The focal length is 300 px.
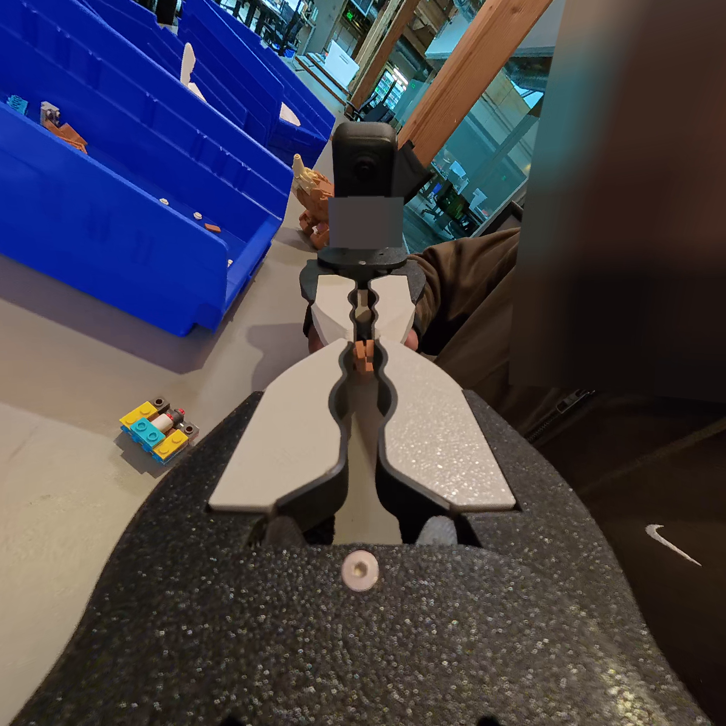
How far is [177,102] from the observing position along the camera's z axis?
0.290 meters

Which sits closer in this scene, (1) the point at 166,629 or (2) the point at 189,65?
(1) the point at 166,629

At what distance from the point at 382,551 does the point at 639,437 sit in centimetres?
26.6

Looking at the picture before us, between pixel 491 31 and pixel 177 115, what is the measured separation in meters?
1.575

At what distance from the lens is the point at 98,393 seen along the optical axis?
0.607ft

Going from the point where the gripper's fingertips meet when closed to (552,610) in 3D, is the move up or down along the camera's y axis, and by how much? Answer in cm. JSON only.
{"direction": "down", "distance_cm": 4.6}

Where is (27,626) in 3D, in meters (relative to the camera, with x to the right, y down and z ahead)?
(-0.134, 0.105, 0.122)

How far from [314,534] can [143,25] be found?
0.987 m

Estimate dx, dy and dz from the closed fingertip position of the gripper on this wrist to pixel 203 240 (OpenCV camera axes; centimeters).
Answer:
(-9.1, -6.2, 3.2)

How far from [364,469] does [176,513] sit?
23.0 centimetres

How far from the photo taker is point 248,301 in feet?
1.044

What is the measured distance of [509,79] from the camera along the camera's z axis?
4.224 meters

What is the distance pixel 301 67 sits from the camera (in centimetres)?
401.8

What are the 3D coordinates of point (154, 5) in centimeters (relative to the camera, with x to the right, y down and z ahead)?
(-202.1, -346.6, 295.3)

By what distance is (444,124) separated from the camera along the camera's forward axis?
1.412 m

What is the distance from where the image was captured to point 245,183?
0.334m

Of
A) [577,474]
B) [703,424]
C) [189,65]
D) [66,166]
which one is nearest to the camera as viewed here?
[66,166]

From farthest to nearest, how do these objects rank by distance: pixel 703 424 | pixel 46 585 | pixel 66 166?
pixel 703 424
pixel 66 166
pixel 46 585

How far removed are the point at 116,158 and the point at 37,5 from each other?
10.5cm

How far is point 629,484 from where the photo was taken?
219 millimetres

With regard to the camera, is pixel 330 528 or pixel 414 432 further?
pixel 330 528

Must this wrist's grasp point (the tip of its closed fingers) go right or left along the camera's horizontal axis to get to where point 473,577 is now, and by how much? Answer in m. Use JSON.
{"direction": "right", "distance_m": 0.019}

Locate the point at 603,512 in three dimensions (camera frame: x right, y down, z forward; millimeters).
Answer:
(177, 110, 225)

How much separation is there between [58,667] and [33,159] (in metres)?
0.219

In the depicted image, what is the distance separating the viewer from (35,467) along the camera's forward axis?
150 mm

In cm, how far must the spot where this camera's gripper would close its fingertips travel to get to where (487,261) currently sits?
37.3
